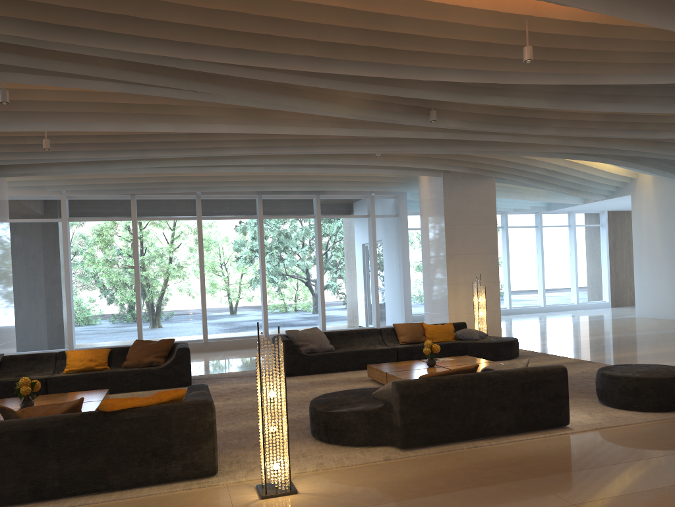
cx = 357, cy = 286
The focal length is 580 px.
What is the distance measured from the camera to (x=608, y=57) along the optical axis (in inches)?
248

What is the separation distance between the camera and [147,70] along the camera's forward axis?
228 inches

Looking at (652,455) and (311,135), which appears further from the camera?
(311,135)

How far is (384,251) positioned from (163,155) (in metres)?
6.84

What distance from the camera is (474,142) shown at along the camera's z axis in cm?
965

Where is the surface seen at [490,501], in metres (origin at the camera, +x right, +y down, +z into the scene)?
(0.85, 1.37, 3.75)

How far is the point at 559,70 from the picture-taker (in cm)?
633

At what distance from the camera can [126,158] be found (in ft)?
30.1

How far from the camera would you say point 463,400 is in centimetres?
499

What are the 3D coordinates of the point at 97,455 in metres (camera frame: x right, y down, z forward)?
(-1.85, 1.19, 4.14)

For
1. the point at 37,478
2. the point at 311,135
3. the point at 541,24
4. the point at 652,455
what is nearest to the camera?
the point at 37,478

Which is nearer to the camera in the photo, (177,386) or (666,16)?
(666,16)

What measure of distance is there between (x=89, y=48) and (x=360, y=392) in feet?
13.0

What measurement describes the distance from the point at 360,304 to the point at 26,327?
7387 millimetres

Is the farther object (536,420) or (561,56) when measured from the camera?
(561,56)

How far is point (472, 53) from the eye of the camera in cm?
593

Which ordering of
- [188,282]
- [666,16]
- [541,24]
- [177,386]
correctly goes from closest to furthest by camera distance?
1. [666,16]
2. [541,24]
3. [177,386]
4. [188,282]

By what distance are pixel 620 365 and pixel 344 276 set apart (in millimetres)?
8577

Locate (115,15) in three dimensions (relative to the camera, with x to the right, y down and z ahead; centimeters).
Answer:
(-200, -224, 483)

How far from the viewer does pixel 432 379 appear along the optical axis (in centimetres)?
496

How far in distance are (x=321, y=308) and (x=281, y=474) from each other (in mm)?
9593

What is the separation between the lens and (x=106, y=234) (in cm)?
1274

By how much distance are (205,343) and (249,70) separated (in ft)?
27.7
